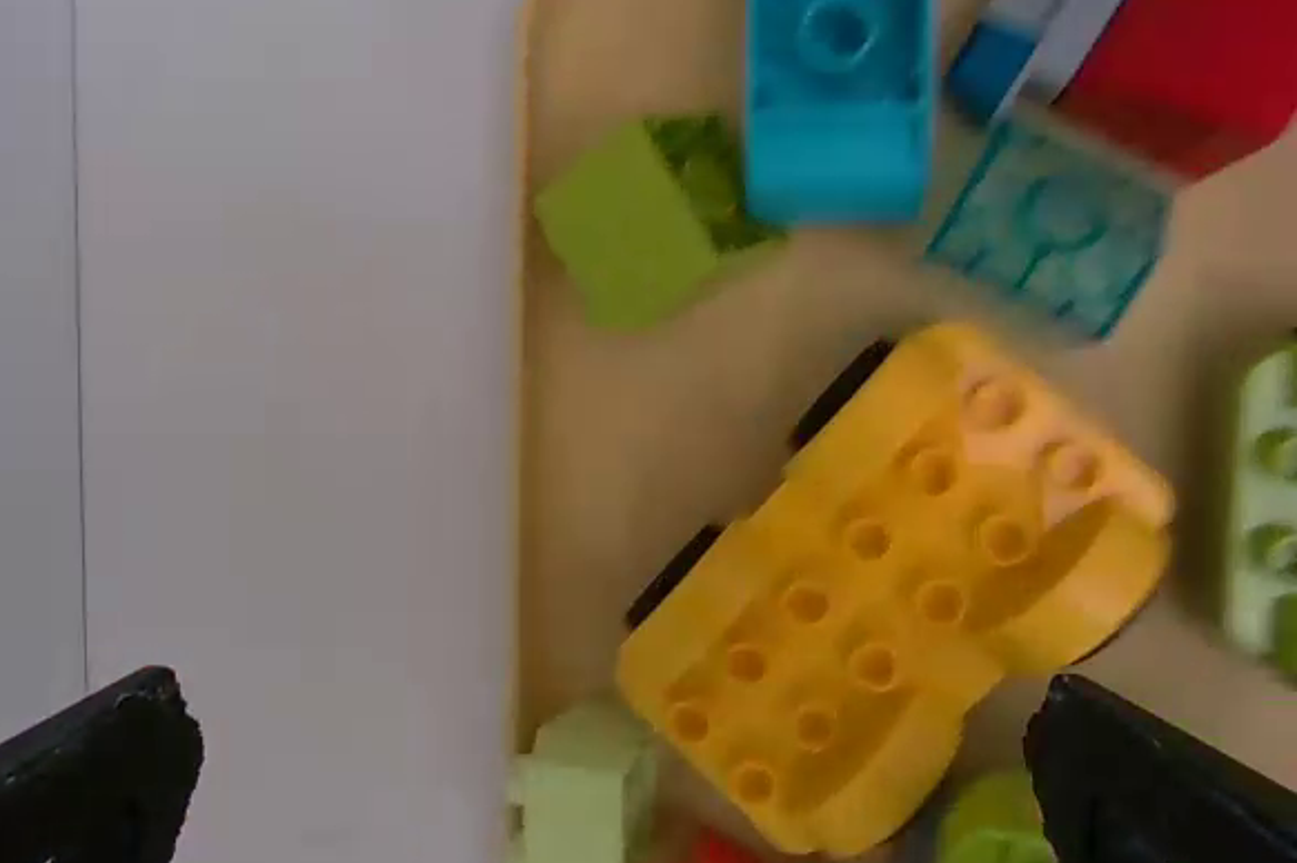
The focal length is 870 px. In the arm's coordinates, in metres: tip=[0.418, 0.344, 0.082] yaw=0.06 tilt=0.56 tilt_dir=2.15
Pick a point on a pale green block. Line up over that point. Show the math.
Pale green block: pixel (579, 821)
Where the gripper would land: (719, 599)
Offset right in the picture ≈ -0.028 m
Offset up in the picture ≈ -0.044 m
Picture right, in the arm's axes = (cos(yaw), sin(yaw)) = (cos(0.06), sin(0.06)) = (0.998, 0.060)
Picture up, in the arm's axes = (-sin(yaw), cos(yaw)) = (-0.060, 0.998)
Move = offset right · picture right + offset up · picture up = -0.028 · (0.998, 0.060) + (-0.044) · (-0.060, 0.998) = (-0.025, -0.046) m
New position = tip + move = (0.418, 0.344) + (-0.025, -0.046) = (0.393, 0.298) m
Length of the move = √((-0.025)² + (-0.046)²) = 0.052 m
Lined up to begin with (within 0.02 m)? 0.052 ≥ 0.02, so no
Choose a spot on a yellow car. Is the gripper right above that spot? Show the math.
Yellow car: pixel (875, 577)
Where the gripper would land: (719, 599)
Offset right in the picture ≈ 0.028 m
Offset up in the picture ≈ 0.004 m
Picture right, in the arm's axes = (cos(yaw), sin(yaw)) = (cos(0.06), sin(0.06)) = (0.998, 0.060)
Picture up, in the arm's axes = (-sin(yaw), cos(yaw)) = (-0.060, 0.998)
Move = offset right · picture right + offset up · picture up = 0.028 · (0.998, 0.060) + 0.004 · (-0.060, 0.998) = (0.028, 0.006) m
New position = tip + move = (0.418, 0.344) + (0.028, 0.006) = (0.446, 0.350) m
Length of the move = √(0.028² + 0.006²) = 0.029 m
Lined up (within 0.02 m)? 0.029 ≥ 0.02, so no
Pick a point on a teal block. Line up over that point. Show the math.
Teal block: pixel (1053, 219)
Where the gripper would land: (719, 599)
Offset right in the picture ≈ 0.059 m
Offset up in the picture ≈ 0.069 m
Picture right, in the arm's axes = (cos(yaw), sin(yaw)) = (cos(0.06), sin(0.06)) = (0.998, 0.060)
Picture up, in the arm's axes = (-sin(yaw), cos(yaw)) = (-0.060, 0.998)
Move = offset right · picture right + offset up · picture up = 0.059 · (0.998, 0.060) + 0.069 · (-0.060, 0.998) = (0.055, 0.072) m
New position = tip + move = (0.418, 0.344) + (0.055, 0.072) = (0.473, 0.416) m
Length of the move = √(0.055² + 0.072²) = 0.091 m
Lined up to begin with (within 0.02 m)? 0.091 ≥ 0.02, so no
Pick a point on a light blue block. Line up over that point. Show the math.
Light blue block: pixel (839, 54)
Where the gripper would land: (719, 599)
Offset right in the picture ≈ 0.022 m
Offset up in the picture ≈ 0.102 m
Picture right, in the arm's axes = (cos(yaw), sin(yaw)) = (cos(0.06), sin(0.06)) = (0.998, 0.060)
Picture up, in the arm's axes = (-sin(yaw), cos(yaw)) = (-0.060, 0.998)
Move = offset right · picture right + offset up · picture up = 0.022 · (0.998, 0.060) + 0.102 · (-0.060, 0.998) = (0.016, 0.103) m
New position = tip + move = (0.418, 0.344) + (0.016, 0.103) = (0.434, 0.447) m
Length of the move = √(0.016² + 0.103²) = 0.104 m
Lined up to begin with (within 0.02 m)? 0.104 ≥ 0.02, so no
